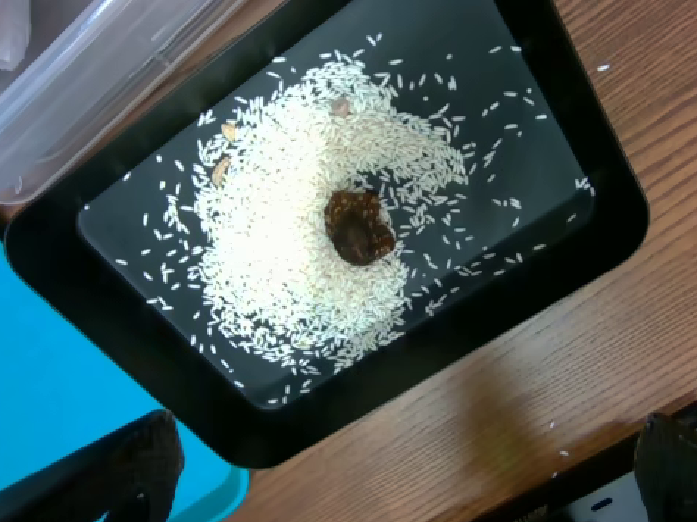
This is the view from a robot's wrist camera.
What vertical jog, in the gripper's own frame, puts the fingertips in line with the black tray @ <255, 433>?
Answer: down: 151 mm
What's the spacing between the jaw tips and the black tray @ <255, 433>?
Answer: around 237 mm
